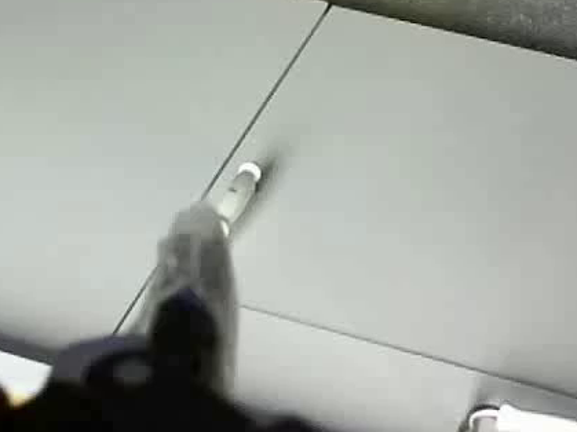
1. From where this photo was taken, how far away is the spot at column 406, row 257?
73.3cm
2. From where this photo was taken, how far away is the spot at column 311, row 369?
62.4cm
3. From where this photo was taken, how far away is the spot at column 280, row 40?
106.5cm
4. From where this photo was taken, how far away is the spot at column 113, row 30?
104.1cm
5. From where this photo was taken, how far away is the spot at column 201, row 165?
83.5cm
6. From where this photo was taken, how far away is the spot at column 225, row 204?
75.2cm
